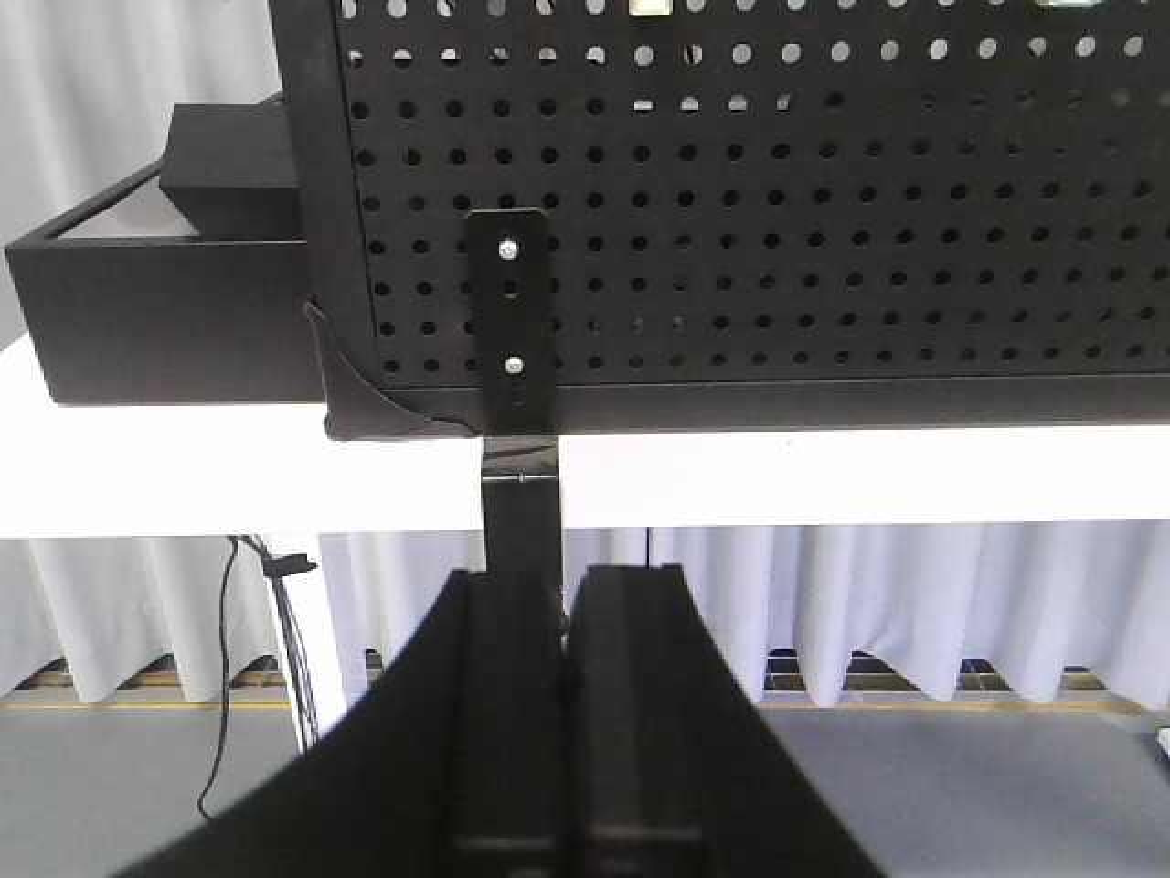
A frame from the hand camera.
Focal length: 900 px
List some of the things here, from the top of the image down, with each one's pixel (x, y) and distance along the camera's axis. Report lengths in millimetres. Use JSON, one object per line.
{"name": "white curtain", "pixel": [90, 88], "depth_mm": 1028}
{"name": "black box", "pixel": [231, 169], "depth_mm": 369}
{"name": "black perforated metal panel", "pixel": [743, 191], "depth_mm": 321}
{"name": "black box", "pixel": [121, 302], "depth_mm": 377}
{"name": "white curtain", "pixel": [1033, 600], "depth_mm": 1285}

